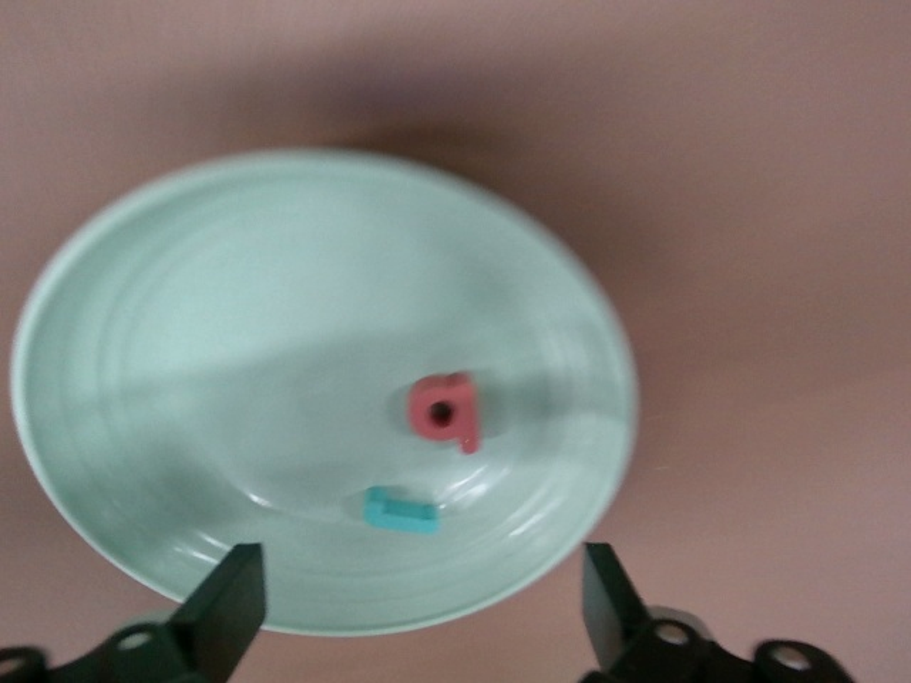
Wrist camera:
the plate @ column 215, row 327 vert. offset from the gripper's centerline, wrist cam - Up by 67mm
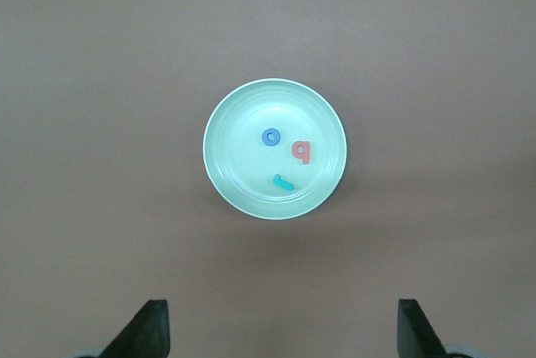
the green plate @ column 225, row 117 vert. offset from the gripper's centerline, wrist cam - Up by 91mm
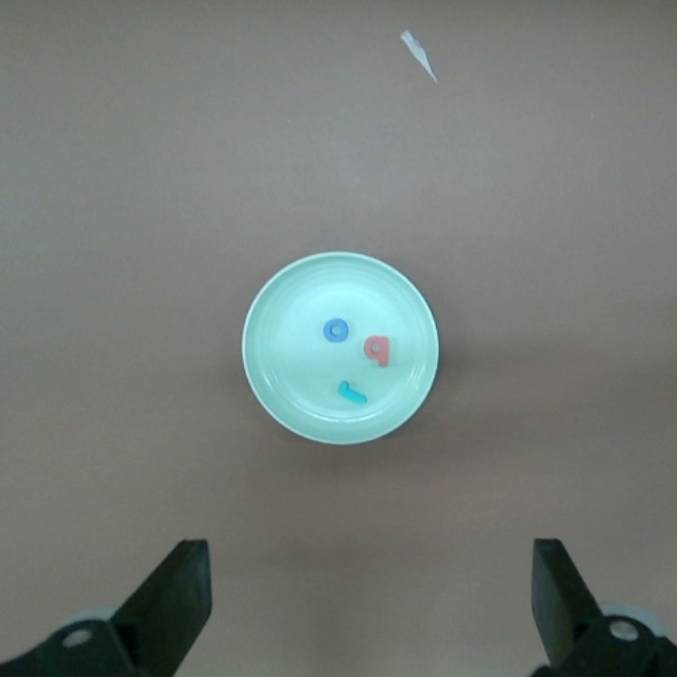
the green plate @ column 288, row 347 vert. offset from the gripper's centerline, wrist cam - Up by 24mm
